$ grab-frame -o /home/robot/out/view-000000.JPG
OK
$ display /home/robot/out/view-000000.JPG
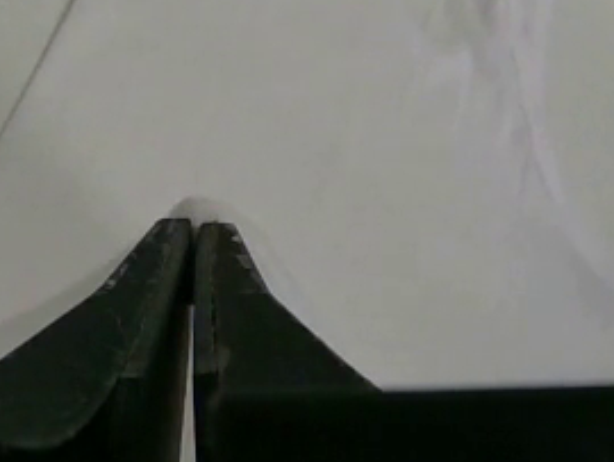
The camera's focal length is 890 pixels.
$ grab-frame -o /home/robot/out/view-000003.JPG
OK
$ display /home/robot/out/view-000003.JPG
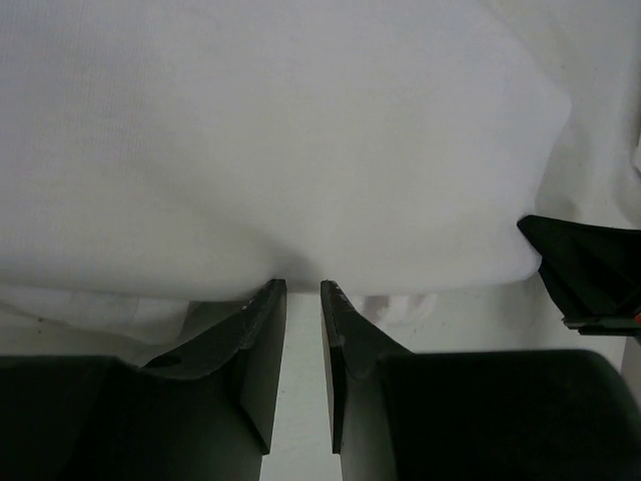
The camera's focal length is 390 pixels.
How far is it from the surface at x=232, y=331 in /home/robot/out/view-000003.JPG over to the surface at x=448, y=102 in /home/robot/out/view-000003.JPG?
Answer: As the crow flies, the surface at x=232, y=331 in /home/robot/out/view-000003.JPG to the surface at x=448, y=102 in /home/robot/out/view-000003.JPG is 167 mm.
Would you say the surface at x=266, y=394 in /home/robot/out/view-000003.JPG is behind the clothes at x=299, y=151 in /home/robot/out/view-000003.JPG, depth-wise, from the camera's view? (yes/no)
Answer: no
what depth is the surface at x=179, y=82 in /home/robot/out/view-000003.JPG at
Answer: The surface at x=179, y=82 in /home/robot/out/view-000003.JPG sits 117 mm from the camera.
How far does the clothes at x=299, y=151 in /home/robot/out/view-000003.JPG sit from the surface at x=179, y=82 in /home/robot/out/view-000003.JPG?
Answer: The vector from the surface at x=179, y=82 in /home/robot/out/view-000003.JPG to the clothes at x=299, y=151 in /home/robot/out/view-000003.JPG has a length of 49 mm.
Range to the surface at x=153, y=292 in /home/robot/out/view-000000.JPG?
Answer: Relative to the camera, the surface at x=153, y=292 in /home/robot/out/view-000000.JPG sits at a depth of 108 mm.
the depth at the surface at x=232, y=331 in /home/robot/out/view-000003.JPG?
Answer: The camera's distance to the surface at x=232, y=331 in /home/robot/out/view-000003.JPG comes out to 94 mm.
